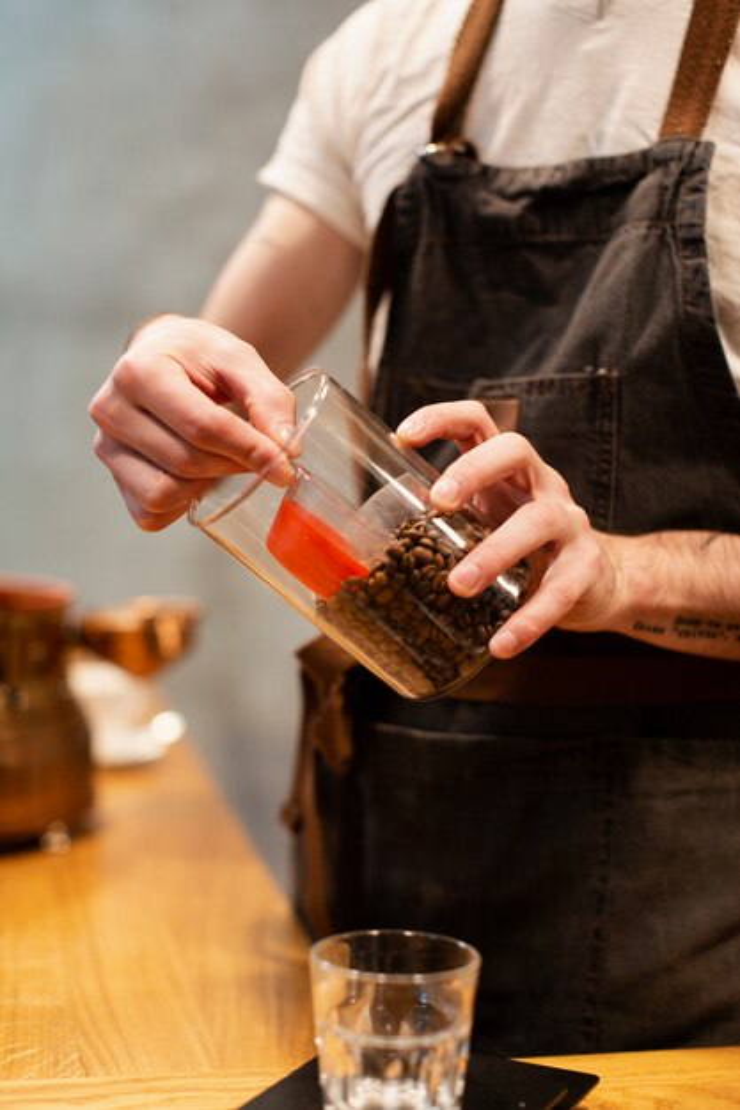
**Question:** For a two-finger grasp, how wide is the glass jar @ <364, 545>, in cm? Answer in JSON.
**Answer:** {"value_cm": 9.4}

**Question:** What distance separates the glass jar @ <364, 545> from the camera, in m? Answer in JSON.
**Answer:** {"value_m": 1.026}

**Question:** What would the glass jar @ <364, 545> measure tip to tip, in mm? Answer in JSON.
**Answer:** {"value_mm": 140}

